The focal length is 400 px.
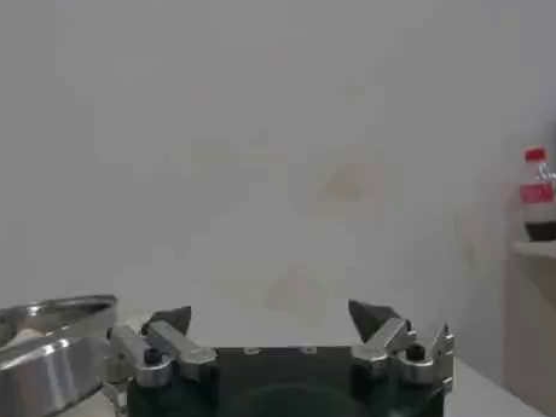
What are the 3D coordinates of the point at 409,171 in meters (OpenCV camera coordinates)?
(0.250, -0.072, 0.777)

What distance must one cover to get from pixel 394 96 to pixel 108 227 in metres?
0.585

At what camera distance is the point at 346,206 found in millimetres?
756

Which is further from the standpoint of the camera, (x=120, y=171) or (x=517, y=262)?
(x=517, y=262)

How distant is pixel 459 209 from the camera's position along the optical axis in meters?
0.793

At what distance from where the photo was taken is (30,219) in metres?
0.646

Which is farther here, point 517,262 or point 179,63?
point 517,262

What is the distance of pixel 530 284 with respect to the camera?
31.93 inches

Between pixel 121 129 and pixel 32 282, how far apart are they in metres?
0.308

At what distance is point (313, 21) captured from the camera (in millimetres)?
743

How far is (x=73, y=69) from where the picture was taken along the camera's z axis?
657 mm

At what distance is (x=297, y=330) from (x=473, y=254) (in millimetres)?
377

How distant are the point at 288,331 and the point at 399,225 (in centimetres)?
29.3

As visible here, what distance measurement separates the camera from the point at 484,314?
2.623ft

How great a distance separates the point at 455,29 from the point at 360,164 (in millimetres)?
327

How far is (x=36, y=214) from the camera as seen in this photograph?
0.648 m

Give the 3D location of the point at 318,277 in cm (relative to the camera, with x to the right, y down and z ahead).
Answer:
(7.5, 13.0, 74.7)

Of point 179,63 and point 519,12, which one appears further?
point 519,12

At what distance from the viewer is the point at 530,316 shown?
81.1 centimetres

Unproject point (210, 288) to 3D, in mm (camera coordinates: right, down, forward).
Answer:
(-124, 146, 714)

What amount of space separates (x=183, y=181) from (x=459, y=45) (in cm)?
59.6
